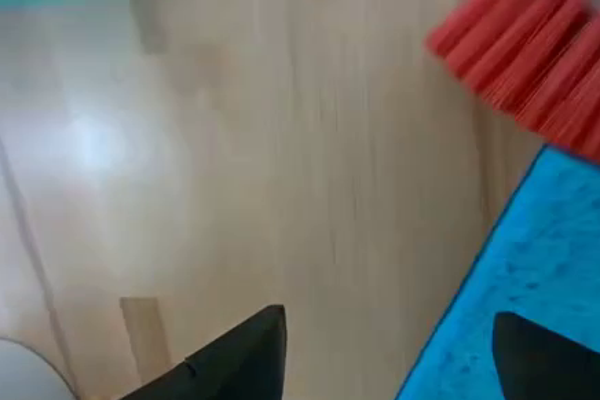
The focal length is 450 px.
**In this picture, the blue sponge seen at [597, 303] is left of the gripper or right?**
My answer: right.

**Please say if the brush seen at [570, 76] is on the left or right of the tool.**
My answer: right.

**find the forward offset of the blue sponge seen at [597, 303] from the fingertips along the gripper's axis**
Still 0.01 meters.

